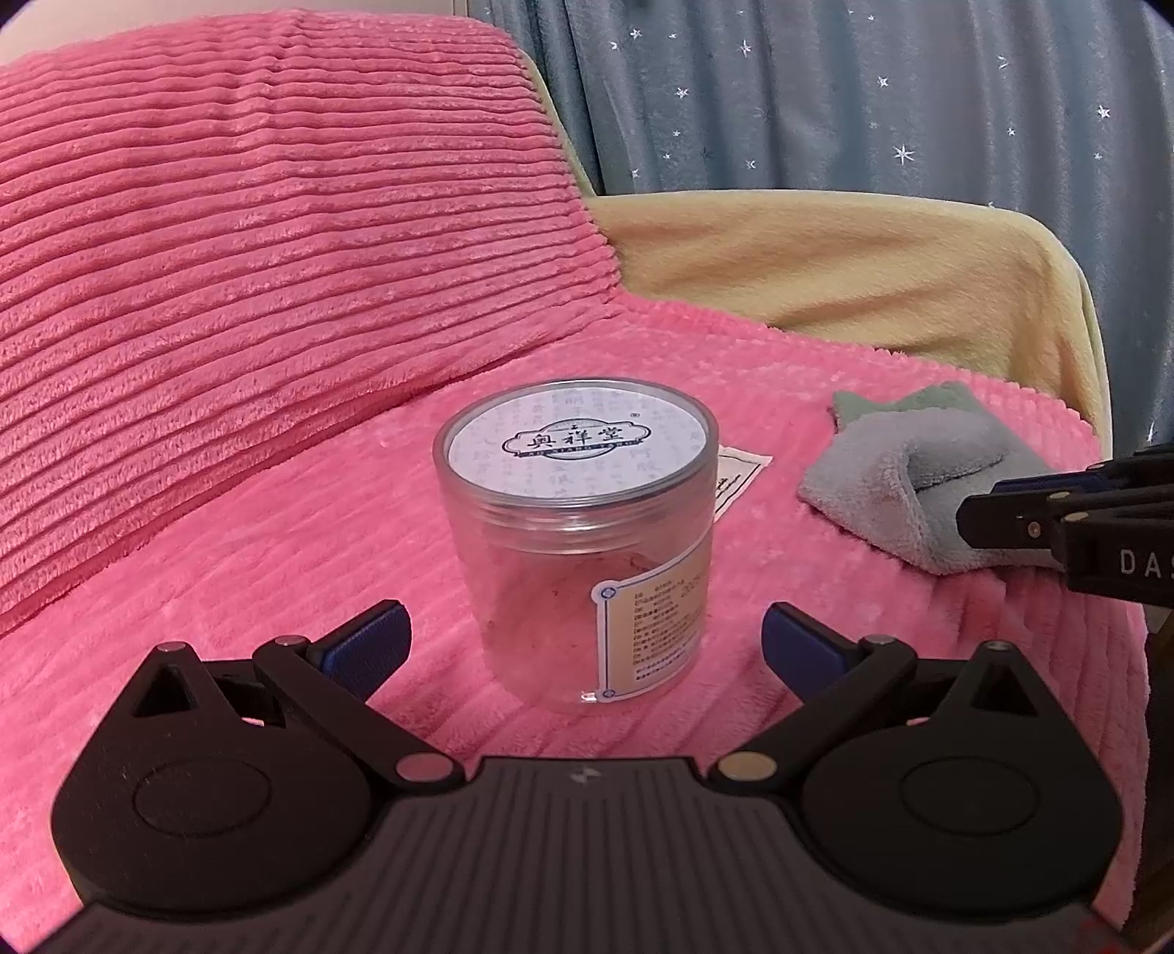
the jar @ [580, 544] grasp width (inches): 3
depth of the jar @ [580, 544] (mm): 136
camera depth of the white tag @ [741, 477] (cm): 29
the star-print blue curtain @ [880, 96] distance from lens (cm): 50
